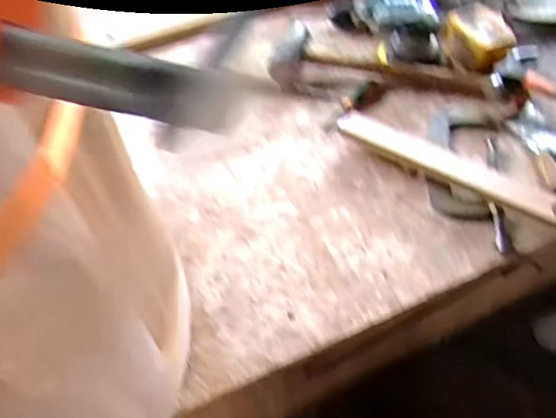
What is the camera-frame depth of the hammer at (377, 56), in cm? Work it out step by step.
Edge pixels: (268, 65), (490, 76)
Actual size parallel to the image plane ≈ 36.7 cm
Apparent size = sqrt((490 - 268)^2 + (76 - 65)^2) = 222 px
Focal length ≈ 540 px
Distance = focal length * actual size / apparent size = 540 * 36.7 / 222 = 89.3 cm
